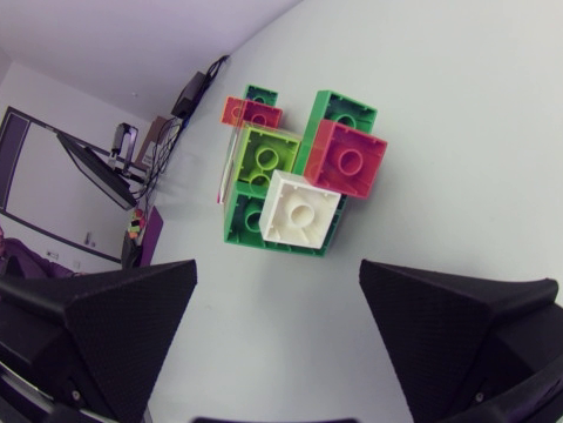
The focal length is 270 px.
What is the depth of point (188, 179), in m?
0.556
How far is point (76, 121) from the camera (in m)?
1.962
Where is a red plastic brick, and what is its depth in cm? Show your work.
Location: (345, 158)
Edges: (334, 190), (354, 129)
Span in pixels = sqrt((354 - 334)^2 + (190 - 129)^2) = 64 px
Physical span ≈ 3.2 cm
Depth = focal length * physical span / span in pixels = 270 * 3.2 / 64 = 13.5 cm
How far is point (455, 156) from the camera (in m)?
0.126
